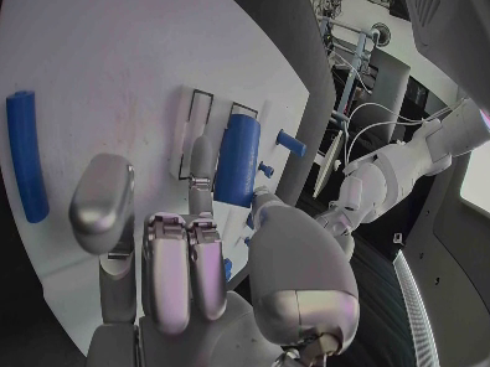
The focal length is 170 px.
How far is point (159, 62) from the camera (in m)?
0.086
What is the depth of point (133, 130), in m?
0.094
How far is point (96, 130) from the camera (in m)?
0.076
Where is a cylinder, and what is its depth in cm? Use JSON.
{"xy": [237, 161], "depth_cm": 12.8}
